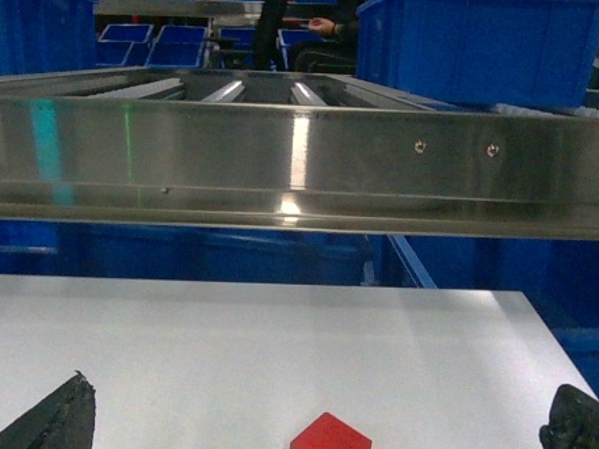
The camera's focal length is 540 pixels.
<question>camera-to-surface at [124, 352] minus camera-to-surface at [243, 422]?</question>
<answer>I'd say 0.061m.</answer>
<question>What's the additional depth of the surface at [103, 82] compared with the surface at [476, 330]?</question>
<answer>It's 0.439m farther away.</answer>
<question>Depth to the surface at [128, 239], please.</question>
<answer>Looks like 0.808m.</answer>
<question>In this picture, how far from the camera is the white tabletop @ [167, 372]?</question>
<answer>It's about 0.411m away.</answer>
<question>which one is more distant the surface at [416, 389] or the surface at [332, 442]</question>
<answer>The surface at [416, 389] is deeper.</answer>
